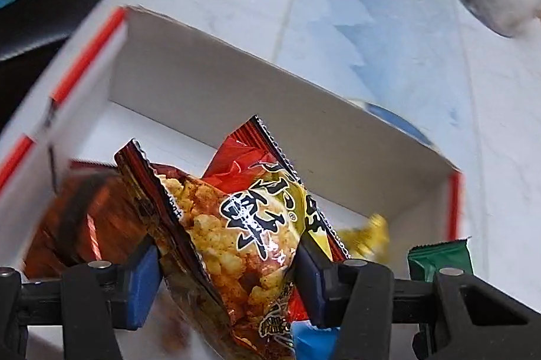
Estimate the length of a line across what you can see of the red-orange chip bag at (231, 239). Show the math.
Real size ≈ 5.6 cm
Edge pixels: (167, 280), (307, 193)
Size in the image = √((307 - 167)² + (280 - 193)²) = 165 px
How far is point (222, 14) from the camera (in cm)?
47.3
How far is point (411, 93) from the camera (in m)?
0.504
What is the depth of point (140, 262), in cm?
12.2
